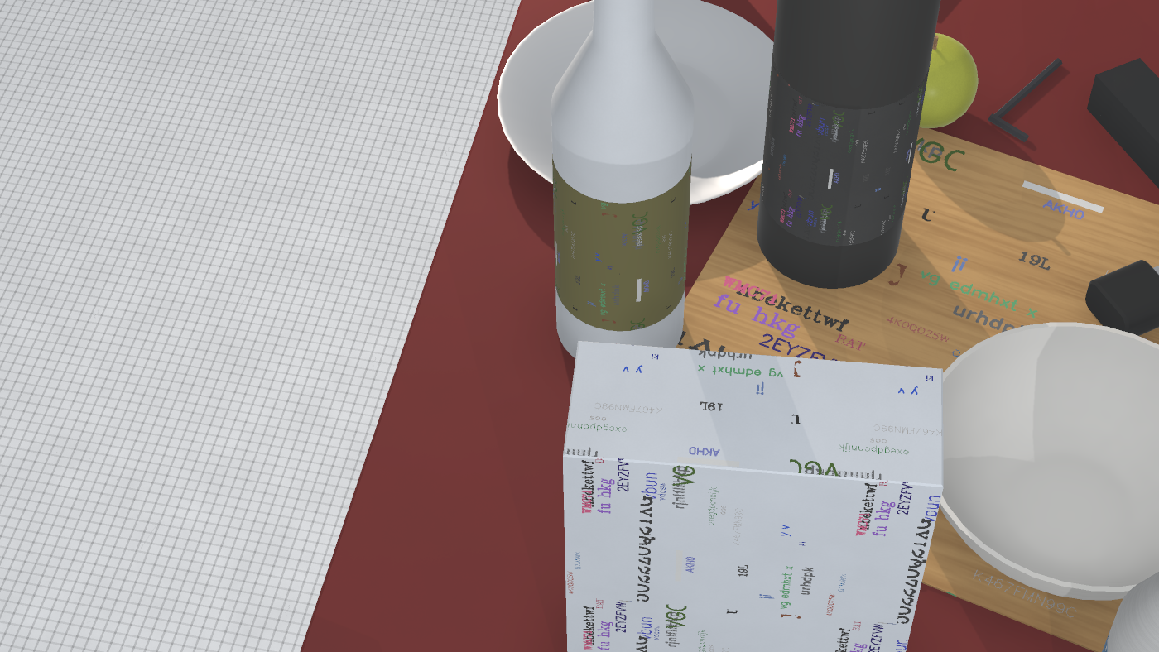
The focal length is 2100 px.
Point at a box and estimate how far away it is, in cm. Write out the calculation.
Position in the image: (747, 500)
Endpoints: (564, 496), (940, 496)
Apparent size = 940 − 564 = 376 px
Actual size ≈ 16.8 cm
Distance from the camera = focal length × actual size ÷ apparent size = 2100 × 16.8 ÷ 376 = 93.8 cm
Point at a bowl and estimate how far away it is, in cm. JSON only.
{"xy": [1056, 457], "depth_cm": 119.0}
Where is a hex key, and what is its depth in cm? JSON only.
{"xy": [1017, 98], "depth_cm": 136.7}
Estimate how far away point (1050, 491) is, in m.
1.175
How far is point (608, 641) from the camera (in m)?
1.047
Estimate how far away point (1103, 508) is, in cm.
116.8
